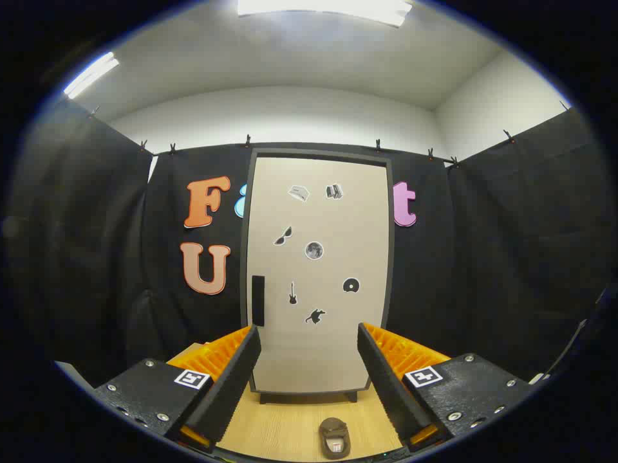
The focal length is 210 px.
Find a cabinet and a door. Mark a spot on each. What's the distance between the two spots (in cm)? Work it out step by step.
Cabinet: at (318, 276), depth ≈ 50.3 cm
Door: at (320, 347), depth ≈ 50.2 cm
Offset across the image ≈ 23.2 cm
Depth offset = 50.3 - 50.2 = 0.1 cm
Total distance = √(offset across the image² + depth offset²) = √(23.2² + 0.1²) = 23.2 cm
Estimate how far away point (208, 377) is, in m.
0.066
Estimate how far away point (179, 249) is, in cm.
101.0
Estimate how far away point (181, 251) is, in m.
1.008
